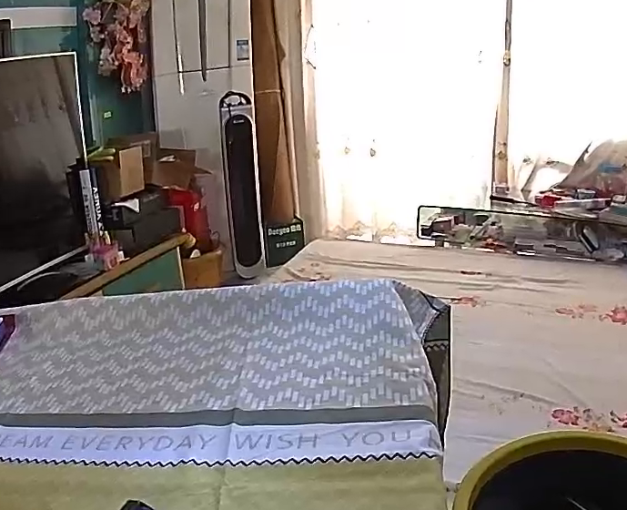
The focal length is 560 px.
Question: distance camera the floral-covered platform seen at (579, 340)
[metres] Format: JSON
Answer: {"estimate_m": 1.63}

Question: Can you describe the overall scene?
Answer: This is a cluttered, lived-in room with bright light coming in at the back. A patterned grey, white and yellow-green cloth with printed words covers a surface in front, and a pale floral cloth is spread out behind it. Boxes and various household items are piled up on the left, with more clutter on the right.

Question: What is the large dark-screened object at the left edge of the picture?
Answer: A flat-screen television

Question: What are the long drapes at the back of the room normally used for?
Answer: Covering a window and softening daylight

